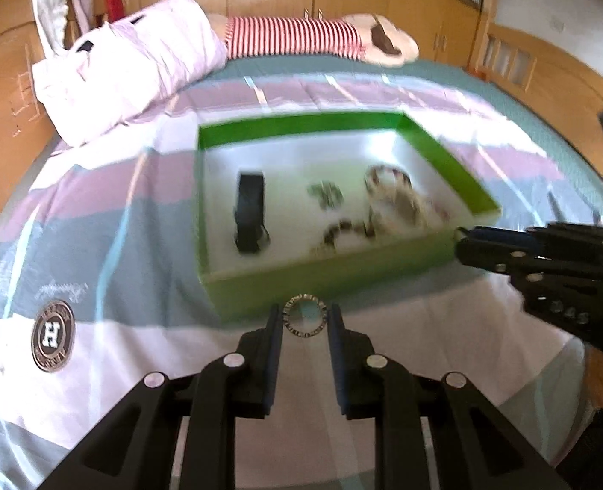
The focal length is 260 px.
Q1. in the picture how much farther away the bed seen at [89, 238] is than the green box seen at [345, 263]
Give it in centimetres. Use a full sentence.
A1. Depth-wise, the bed seen at [89, 238] exceeds the green box seen at [345, 263] by 6.6 centimetres.

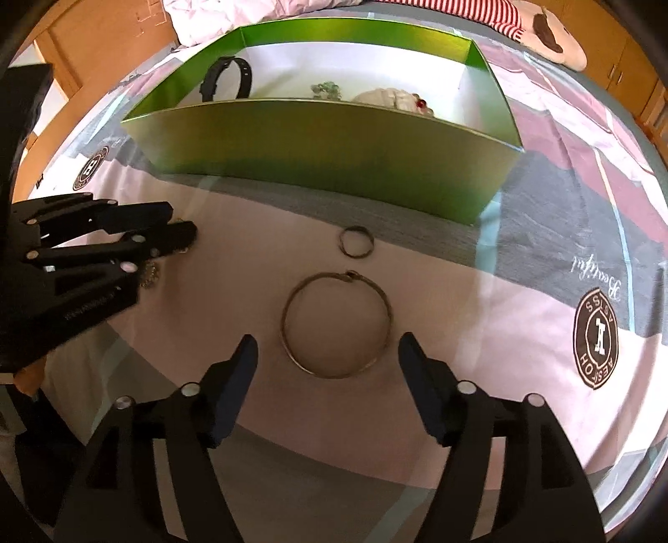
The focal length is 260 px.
Q2. in the picture how much farther away the patterned bedsheet seen at [542, 259] is than the surface at [514, 405]
Give it in centimetres. Use a full sentence.
A2. Depth-wise, the patterned bedsheet seen at [542, 259] exceeds the surface at [514, 405] by 7.6 centimetres.

